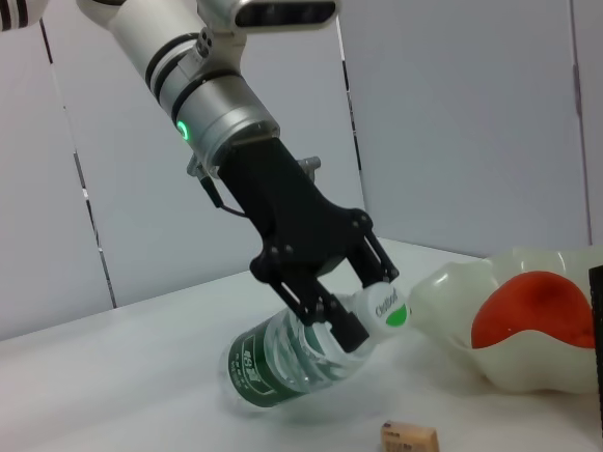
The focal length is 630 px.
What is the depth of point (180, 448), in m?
0.452
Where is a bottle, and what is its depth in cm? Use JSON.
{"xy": [281, 361], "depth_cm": 41.3}
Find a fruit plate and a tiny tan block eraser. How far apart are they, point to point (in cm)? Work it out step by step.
Fruit plate: pixel (530, 361), depth ~ 40.2 cm
Tiny tan block eraser: pixel (408, 444), depth ~ 37.2 cm
Difference across the image ~ 9.4 cm
Depth difference = 40.2 - 37.2 = 3.0 cm
Total distance = sqrt(difference across the image**2 + depth difference**2) = sqrt(9.4**2 + 3.0**2) = 9.9 cm
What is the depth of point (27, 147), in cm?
80.0
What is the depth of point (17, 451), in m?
0.494
